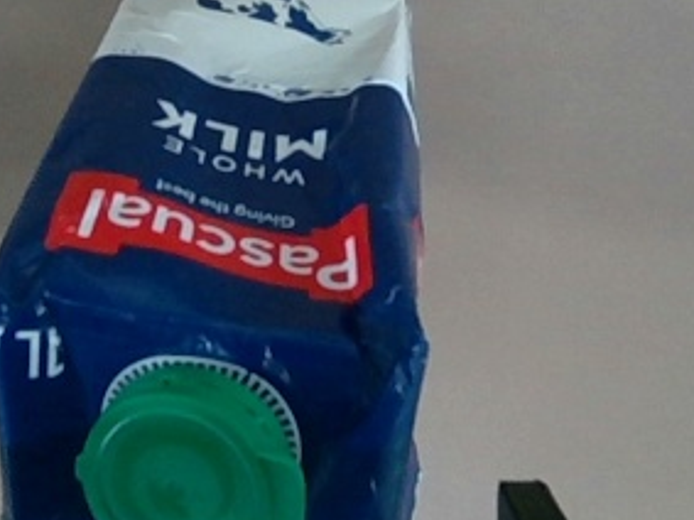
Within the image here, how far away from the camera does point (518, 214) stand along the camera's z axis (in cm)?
35.6

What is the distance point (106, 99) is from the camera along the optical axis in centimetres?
18.9

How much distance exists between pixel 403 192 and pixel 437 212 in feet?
0.569

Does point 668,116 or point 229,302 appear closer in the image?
point 229,302

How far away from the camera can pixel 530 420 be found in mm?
416

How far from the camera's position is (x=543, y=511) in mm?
143

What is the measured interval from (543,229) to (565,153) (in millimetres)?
33

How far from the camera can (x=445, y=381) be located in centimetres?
40.2

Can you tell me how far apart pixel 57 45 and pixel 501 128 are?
15.7cm

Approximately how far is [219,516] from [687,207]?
0.262 meters

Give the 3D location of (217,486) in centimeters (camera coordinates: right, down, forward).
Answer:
(-1.9, 3.3, 14.2)

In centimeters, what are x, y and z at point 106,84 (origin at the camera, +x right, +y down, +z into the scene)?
(-5.1, -3.7, 19.5)

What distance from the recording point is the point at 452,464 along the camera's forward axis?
0.430 m

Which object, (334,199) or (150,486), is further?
(334,199)

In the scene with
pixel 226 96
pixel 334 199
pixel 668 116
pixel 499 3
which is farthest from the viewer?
pixel 668 116

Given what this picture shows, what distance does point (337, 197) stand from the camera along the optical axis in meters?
0.175

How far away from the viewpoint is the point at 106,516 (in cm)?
14.6

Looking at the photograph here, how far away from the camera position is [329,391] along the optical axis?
14.5cm

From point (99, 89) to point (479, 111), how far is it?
0.169 m

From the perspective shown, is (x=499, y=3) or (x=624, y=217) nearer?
(x=499, y=3)

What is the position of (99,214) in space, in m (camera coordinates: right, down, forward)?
(-0.042, -0.008, 0.159)

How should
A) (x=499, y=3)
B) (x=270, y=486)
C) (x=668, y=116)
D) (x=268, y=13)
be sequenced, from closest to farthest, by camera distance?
(x=270, y=486) → (x=268, y=13) → (x=499, y=3) → (x=668, y=116)

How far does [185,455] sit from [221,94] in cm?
8.6
